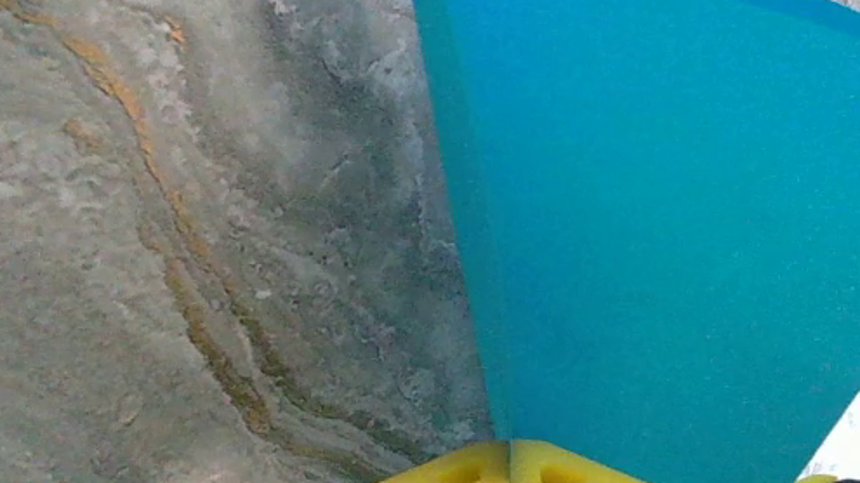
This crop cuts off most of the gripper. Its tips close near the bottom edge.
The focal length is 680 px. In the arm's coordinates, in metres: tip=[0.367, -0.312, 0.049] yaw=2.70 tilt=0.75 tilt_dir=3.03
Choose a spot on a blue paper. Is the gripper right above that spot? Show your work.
Blue paper: pixel (680, 207)
Spot straight below the gripper: (390, 403)
Gap right in the image: about 0.024 m
Gap up in the image: about 0.037 m
Image right, in the arm's axes = (cos(yaw), sin(yaw)) = (cos(2.70), sin(2.70)) = (-0.904, 0.427)
Image up, in the arm's axes = (-sin(yaw), cos(yaw)) = (-0.427, -0.904)
Move = gap right * image right + gap up * image up = 0.024 * (-0.904, 0.427) + 0.037 * (-0.427, -0.904) = (-0.037, -0.023) m
New position = tip + move = (0.367, -0.312) + (-0.037, -0.023) = (0.330, -0.335) m
Length of the move = sqrt((-0.037)^2 + (-0.023)^2) = 0.044 m
Lined up (within 0.02 m)? 0.044 >= 0.02, so no
